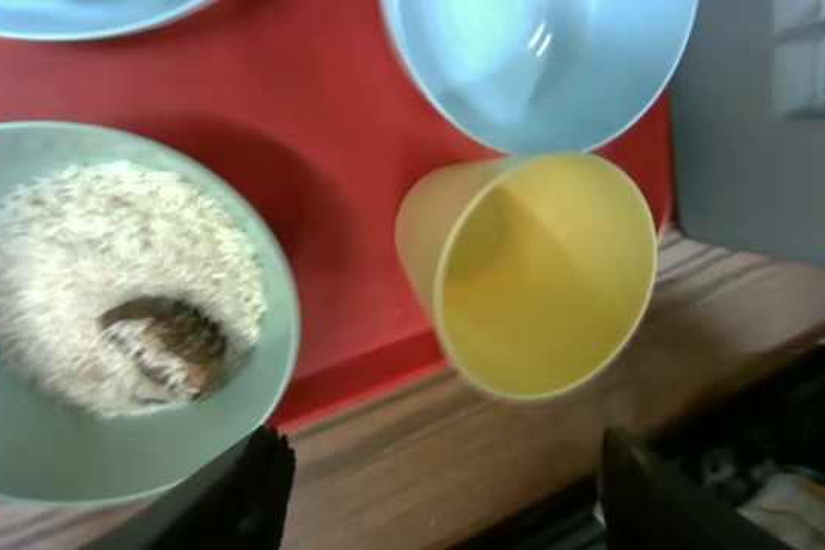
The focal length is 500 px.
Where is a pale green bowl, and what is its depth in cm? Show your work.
Pixel: (2, 445)
Edges: (127, 135), (127, 498)
Span in pixels = 498 - 135 = 363 px
Actual span ≈ 12.3 cm
Depth = focal length · actual span / span in pixels = 500 · 12.3 / 363 = 16.9 cm
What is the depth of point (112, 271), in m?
0.175
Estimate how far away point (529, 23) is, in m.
0.206
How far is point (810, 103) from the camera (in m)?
0.187
